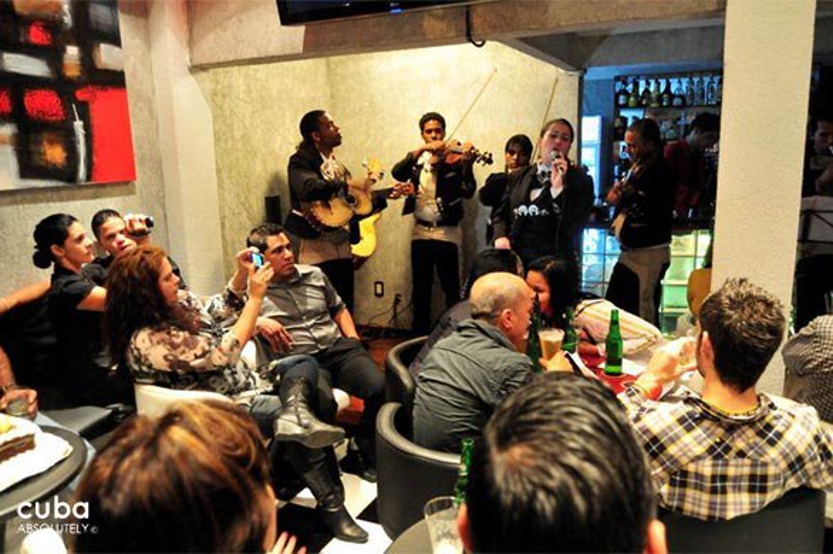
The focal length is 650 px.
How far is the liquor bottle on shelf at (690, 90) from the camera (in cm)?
660.5
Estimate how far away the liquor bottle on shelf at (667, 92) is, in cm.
672.3
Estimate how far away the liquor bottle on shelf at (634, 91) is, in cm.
681.6
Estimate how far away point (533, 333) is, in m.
2.359
